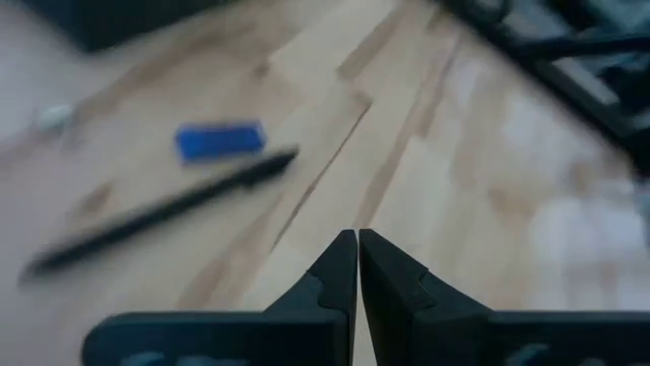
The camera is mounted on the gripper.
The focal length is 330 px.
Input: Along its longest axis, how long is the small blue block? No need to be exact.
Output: 5 centimetres
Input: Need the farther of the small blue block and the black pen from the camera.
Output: the small blue block
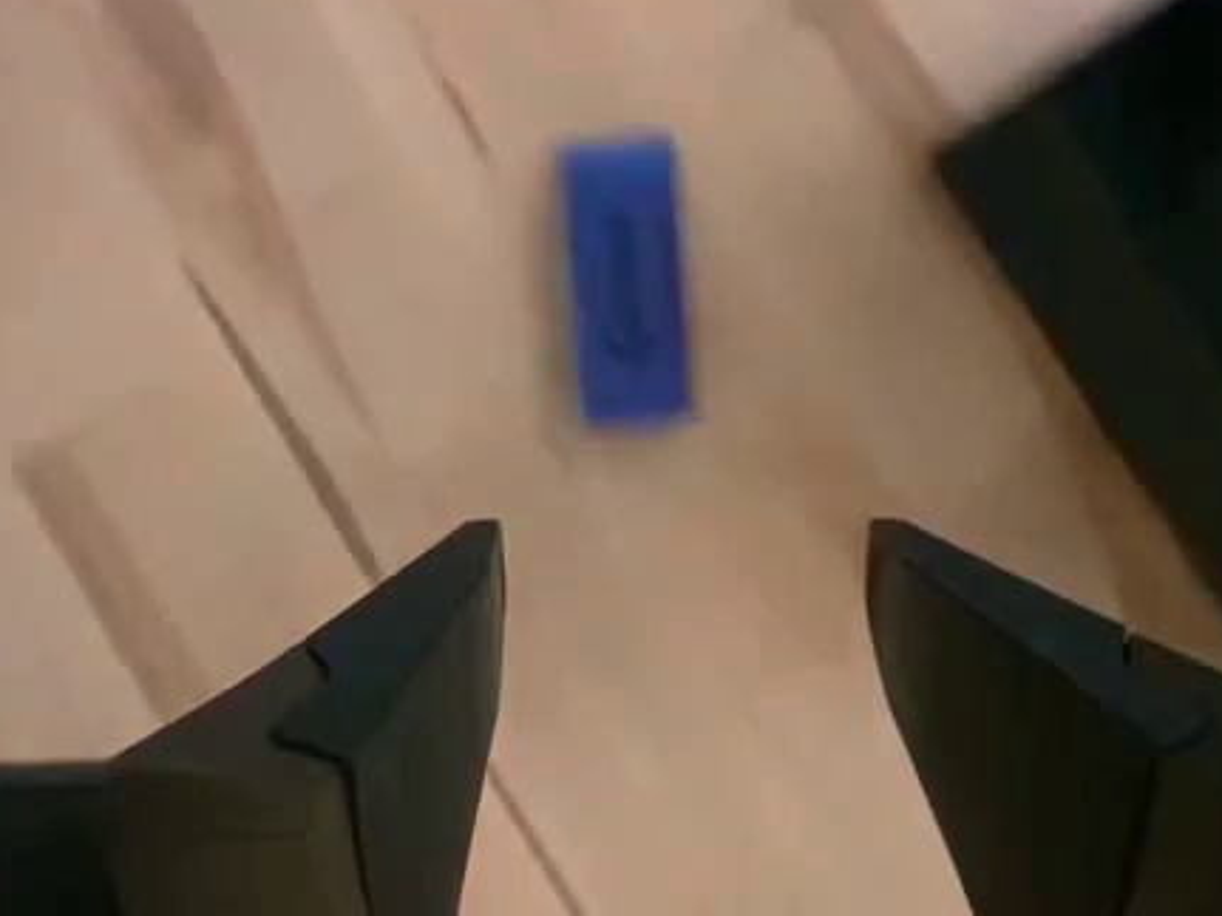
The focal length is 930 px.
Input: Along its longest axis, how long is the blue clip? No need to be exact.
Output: 5 centimetres
